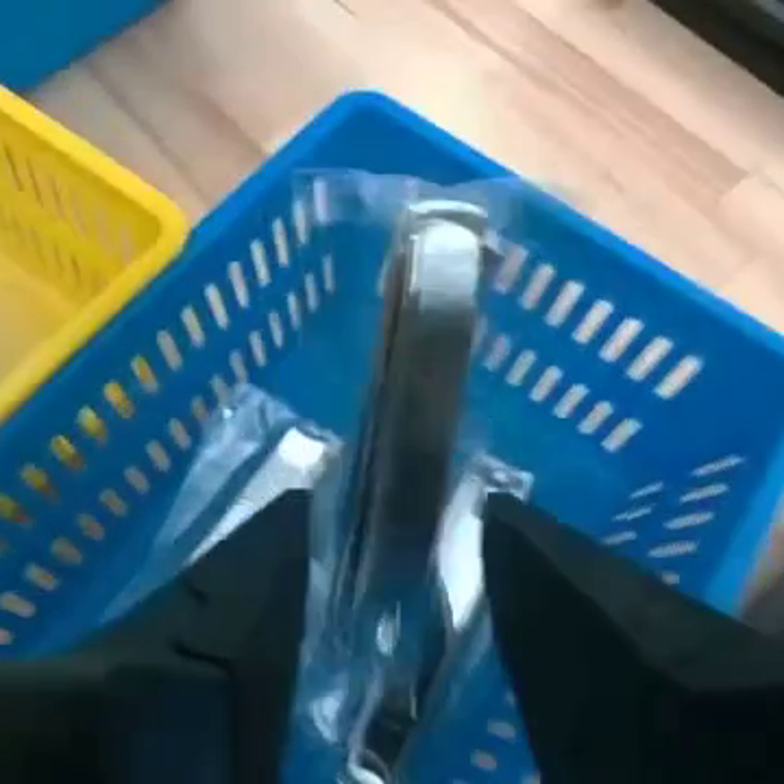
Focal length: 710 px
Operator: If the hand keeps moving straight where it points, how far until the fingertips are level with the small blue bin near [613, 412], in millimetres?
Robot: 57 millimetres
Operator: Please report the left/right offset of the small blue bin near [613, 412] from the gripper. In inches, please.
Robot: right 2.1 inches
